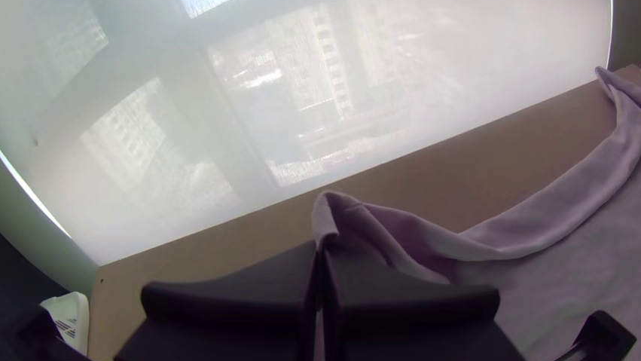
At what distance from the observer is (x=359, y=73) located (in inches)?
16.29

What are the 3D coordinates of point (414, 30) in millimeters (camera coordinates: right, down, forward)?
(163, -259, 374)

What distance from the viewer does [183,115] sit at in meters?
0.38

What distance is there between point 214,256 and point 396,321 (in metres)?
0.22

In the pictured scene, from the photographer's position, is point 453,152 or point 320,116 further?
point 320,116

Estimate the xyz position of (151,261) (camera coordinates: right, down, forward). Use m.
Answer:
(-0.188, 0.091, 0.235)

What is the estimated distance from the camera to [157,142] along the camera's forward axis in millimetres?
398

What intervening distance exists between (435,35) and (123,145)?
604mm

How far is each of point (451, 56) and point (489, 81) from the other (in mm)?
140

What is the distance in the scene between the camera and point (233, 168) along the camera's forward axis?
0.48 m

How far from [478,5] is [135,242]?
0.94 meters

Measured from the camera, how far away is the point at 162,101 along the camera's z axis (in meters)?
0.35

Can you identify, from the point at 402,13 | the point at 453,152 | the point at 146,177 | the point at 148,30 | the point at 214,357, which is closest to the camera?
the point at 214,357

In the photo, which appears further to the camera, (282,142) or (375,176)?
(282,142)

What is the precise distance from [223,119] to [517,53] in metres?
0.66

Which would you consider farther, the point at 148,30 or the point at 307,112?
the point at 307,112

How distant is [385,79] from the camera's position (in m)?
0.43

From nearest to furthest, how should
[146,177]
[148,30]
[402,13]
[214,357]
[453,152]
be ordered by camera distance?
[214,357] → [453,152] → [148,30] → [402,13] → [146,177]

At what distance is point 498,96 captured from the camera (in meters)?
0.49

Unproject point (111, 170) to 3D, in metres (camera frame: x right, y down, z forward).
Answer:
(-0.417, -0.019, 0.397)

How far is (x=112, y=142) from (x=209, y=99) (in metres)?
0.21

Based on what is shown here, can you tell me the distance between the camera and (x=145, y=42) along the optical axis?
0.926 feet

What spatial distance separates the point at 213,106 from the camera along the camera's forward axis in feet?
1.28
